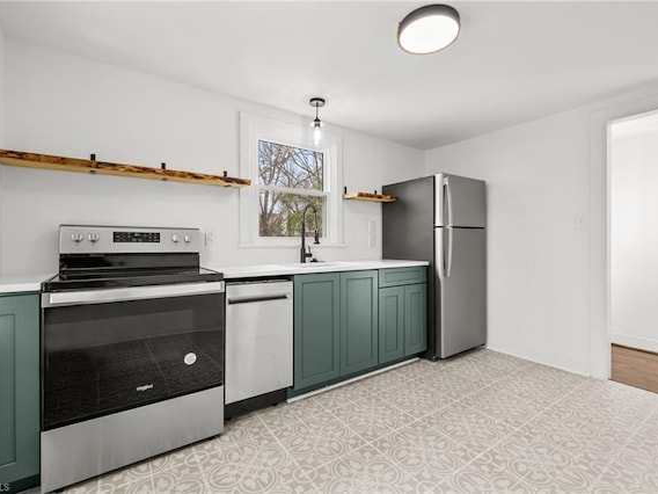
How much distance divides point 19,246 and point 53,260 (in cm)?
18

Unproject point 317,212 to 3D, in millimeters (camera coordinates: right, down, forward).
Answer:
(-114, -352, 3522)

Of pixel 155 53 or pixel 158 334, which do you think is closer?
pixel 158 334

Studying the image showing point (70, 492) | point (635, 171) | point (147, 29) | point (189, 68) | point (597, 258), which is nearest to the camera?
point (70, 492)

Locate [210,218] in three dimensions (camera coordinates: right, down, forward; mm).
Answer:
(-944, -226, 2725)

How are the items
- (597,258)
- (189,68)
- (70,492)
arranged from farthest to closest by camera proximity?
(597,258)
(189,68)
(70,492)

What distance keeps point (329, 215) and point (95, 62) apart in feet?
7.20

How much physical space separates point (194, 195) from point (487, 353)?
325 centimetres

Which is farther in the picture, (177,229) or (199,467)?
(177,229)

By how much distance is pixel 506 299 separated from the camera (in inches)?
141

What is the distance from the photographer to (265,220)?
10.3 ft

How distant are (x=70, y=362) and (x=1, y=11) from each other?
187cm

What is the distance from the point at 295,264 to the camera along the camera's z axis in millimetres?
2975

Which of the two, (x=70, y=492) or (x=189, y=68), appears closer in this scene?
(x=70, y=492)

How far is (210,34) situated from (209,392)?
2.11 metres

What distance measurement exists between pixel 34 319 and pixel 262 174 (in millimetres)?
1964

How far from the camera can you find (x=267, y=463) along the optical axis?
5.90ft

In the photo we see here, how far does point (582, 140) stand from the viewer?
3.03 m

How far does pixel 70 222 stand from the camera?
220cm

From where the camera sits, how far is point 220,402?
207 centimetres

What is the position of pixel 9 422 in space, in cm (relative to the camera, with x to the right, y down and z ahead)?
(-143, 79, 155)

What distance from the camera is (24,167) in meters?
2.08

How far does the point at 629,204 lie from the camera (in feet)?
12.7
